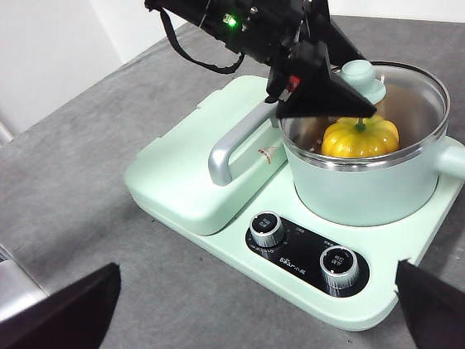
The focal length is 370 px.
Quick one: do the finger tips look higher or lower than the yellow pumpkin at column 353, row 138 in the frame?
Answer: Lower.
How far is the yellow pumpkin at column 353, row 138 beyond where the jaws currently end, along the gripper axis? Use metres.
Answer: Roughly 0.278 metres.
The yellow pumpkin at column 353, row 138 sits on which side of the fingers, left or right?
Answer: Right.
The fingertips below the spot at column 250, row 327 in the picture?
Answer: No.
